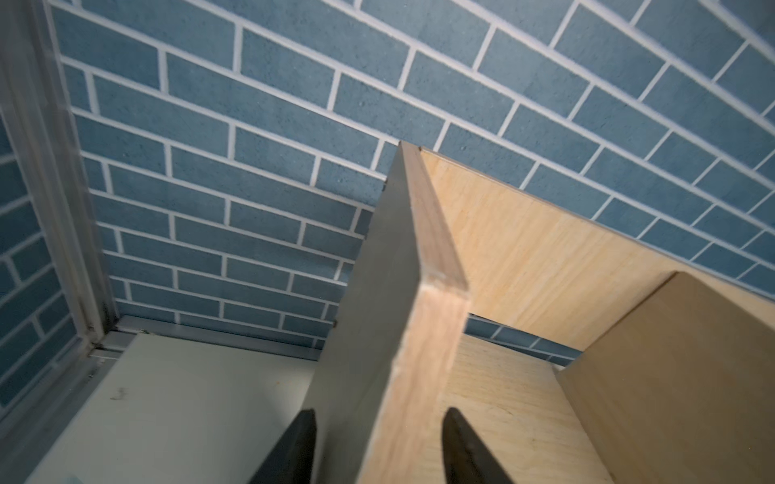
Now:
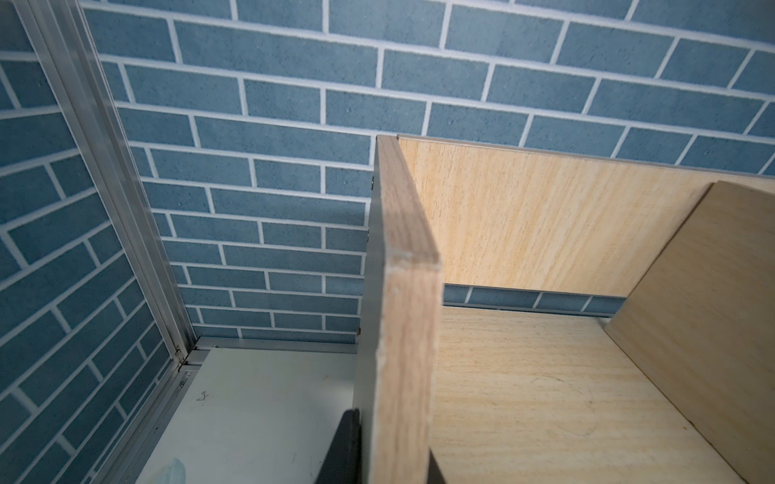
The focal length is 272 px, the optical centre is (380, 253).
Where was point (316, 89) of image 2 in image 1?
[330, 69]
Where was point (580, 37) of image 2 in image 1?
[598, 103]
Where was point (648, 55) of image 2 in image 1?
[645, 137]
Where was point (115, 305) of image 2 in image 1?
[6, 267]
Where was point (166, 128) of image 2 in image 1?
[123, 55]
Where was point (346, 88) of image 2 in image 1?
[364, 79]
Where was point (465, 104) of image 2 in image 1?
[482, 134]
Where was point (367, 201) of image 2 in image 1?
[359, 206]
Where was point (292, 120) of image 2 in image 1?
[294, 95]
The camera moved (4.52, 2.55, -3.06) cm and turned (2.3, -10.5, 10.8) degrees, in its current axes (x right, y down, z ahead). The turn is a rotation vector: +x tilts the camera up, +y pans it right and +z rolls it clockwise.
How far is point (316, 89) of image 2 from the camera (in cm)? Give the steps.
In image 1: (330, 69)
Lens distortion: small, but non-square pixels can throw off triangulation
Estimated depth ≈ 31.4 cm
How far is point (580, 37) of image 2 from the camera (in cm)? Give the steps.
In image 1: (598, 103)
Lens distortion: small, but non-square pixels can throw off triangulation
Estimated depth ≈ 29.2 cm
